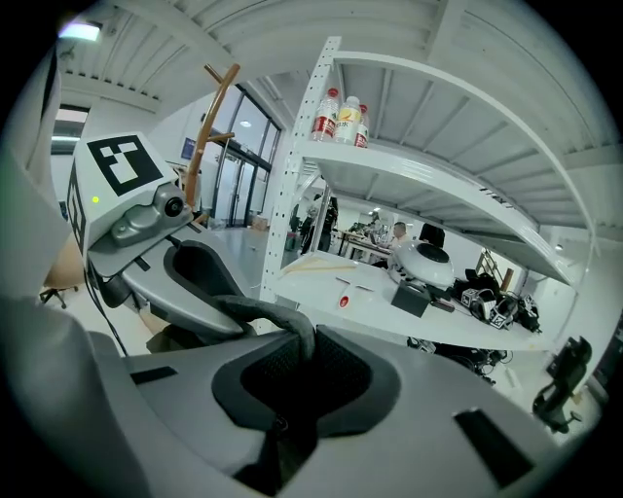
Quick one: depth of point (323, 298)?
41.9 cm.
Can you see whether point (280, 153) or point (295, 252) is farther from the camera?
Point (280, 153).
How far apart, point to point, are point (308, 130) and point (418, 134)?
74.1 cm.
